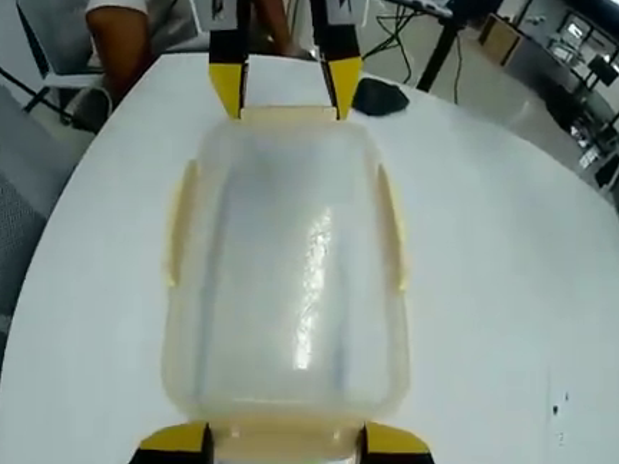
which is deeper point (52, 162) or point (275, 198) point (52, 162)
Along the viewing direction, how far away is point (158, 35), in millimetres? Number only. 531
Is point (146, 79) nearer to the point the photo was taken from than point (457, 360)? No
